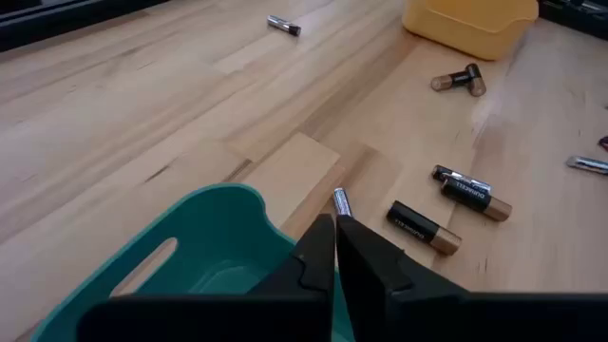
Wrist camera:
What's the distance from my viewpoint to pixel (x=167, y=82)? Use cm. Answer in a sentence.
Along the camera's viewing axis, pixel (x=167, y=82) is 27.4 cm out.
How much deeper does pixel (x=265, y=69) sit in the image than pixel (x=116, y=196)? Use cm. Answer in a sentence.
Taking pixel (x=116, y=196) as the reference, pixel (x=265, y=69) is farther away by 11.3 cm.
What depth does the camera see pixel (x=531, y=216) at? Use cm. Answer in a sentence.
Pixel (x=531, y=216) is at a depth of 23.6 cm.
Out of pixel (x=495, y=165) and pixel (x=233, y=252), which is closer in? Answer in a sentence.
Of pixel (x=495, y=165) and pixel (x=233, y=252), the shallower in depth is pixel (x=233, y=252).
